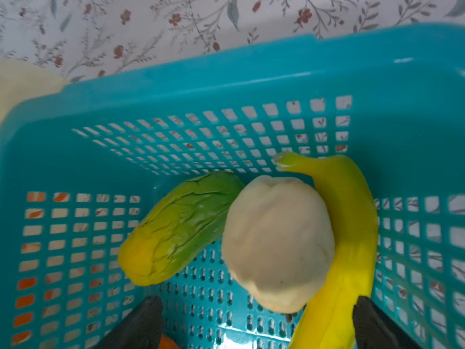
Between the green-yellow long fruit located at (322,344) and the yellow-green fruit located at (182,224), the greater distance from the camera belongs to the yellow-green fruit.
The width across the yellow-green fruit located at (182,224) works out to 4.7 cm.
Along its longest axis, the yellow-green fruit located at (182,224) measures 11.1 cm.
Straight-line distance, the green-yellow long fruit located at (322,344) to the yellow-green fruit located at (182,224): 11.4 cm.
